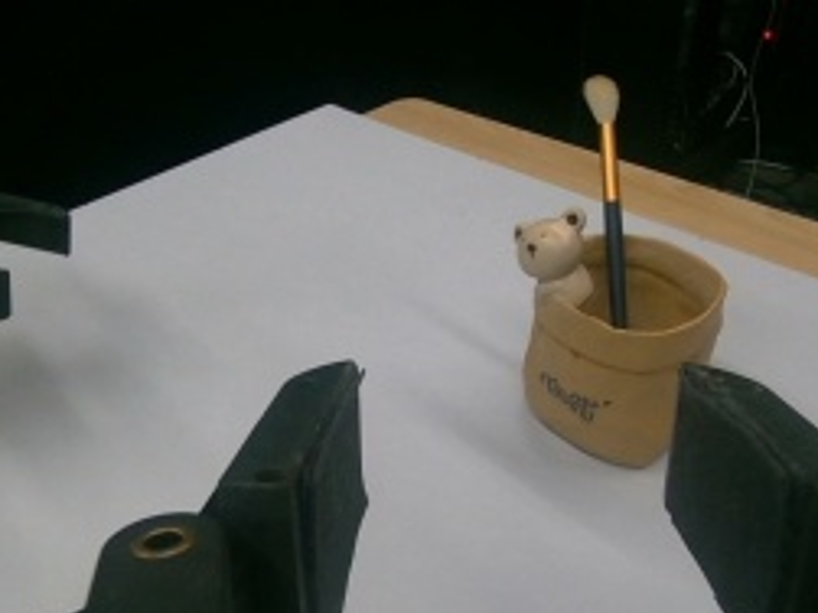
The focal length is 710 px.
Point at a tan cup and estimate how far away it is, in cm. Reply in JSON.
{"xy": [601, 366], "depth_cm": 28.5}
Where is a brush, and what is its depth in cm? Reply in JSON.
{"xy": [601, 92], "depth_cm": 30.9}
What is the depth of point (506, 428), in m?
0.345
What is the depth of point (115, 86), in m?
0.826
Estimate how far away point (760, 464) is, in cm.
7.7
